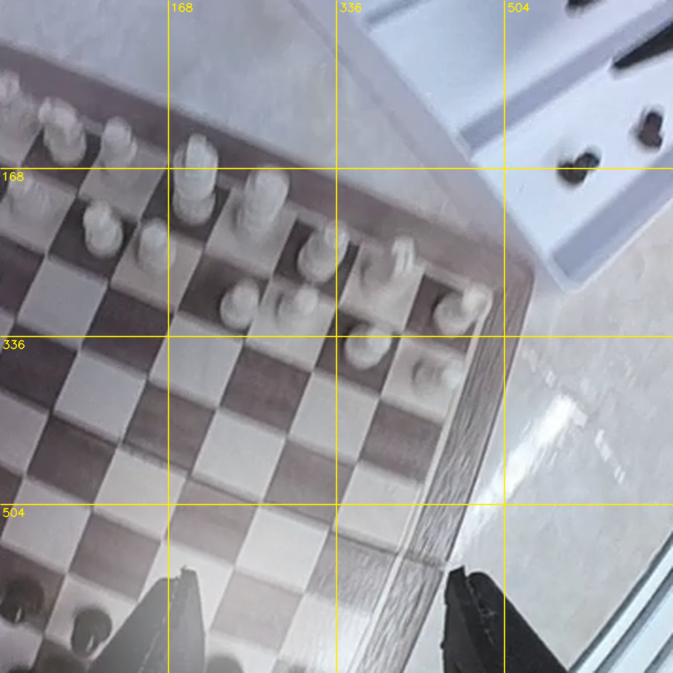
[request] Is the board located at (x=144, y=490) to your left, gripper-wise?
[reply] yes
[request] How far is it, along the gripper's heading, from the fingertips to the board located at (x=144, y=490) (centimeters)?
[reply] about 12.5 cm
